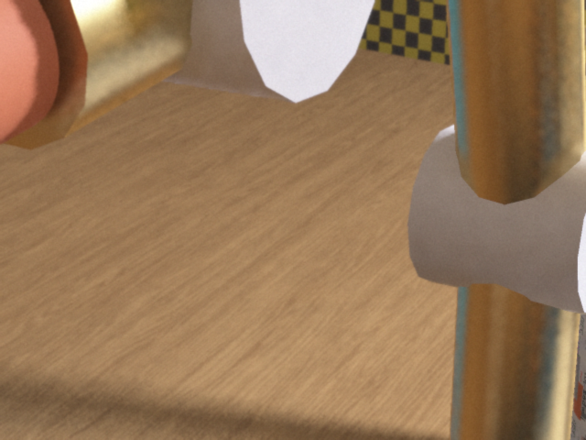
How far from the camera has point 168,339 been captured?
8.772 ft

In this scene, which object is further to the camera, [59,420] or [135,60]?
[59,420]

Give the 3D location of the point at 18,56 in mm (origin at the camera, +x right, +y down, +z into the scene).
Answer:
(-56, -33, 328)

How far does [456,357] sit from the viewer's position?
699 mm

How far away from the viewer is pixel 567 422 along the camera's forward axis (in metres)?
0.701

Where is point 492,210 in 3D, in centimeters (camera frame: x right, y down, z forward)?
(8.1, -0.4, 65.5)

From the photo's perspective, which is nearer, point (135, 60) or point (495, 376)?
point (135, 60)

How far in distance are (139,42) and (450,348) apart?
2.338 metres

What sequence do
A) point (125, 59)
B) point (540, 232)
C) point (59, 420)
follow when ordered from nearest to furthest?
point (125, 59) < point (540, 232) < point (59, 420)

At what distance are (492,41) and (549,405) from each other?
0.550 ft

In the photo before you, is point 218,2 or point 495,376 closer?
point 218,2

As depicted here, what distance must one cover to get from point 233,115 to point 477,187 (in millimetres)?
3427

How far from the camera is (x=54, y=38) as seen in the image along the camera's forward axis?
1.111 ft

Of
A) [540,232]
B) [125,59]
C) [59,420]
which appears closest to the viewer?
[125,59]

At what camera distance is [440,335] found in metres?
2.713

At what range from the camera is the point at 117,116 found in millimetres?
4038

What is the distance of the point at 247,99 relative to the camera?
423.1 cm

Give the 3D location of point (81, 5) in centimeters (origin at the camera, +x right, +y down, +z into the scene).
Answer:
(-4.4, -4.5, 33.5)

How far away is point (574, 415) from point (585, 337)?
4.5 centimetres

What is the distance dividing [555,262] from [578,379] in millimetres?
160

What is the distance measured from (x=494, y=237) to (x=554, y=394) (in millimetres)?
80

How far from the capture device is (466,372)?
691 millimetres

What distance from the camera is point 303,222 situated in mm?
3271
